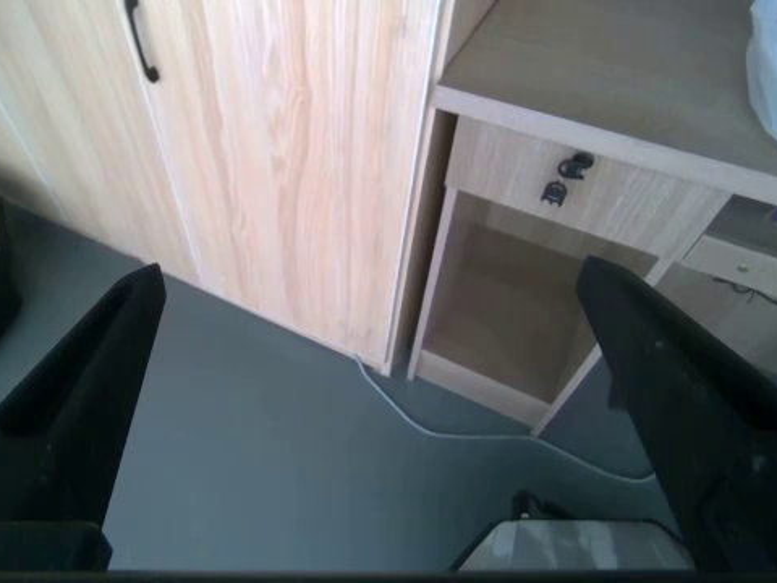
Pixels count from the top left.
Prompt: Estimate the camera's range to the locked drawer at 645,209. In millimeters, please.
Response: 608 millimeters

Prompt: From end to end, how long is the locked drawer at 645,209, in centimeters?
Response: 29.0 centimeters

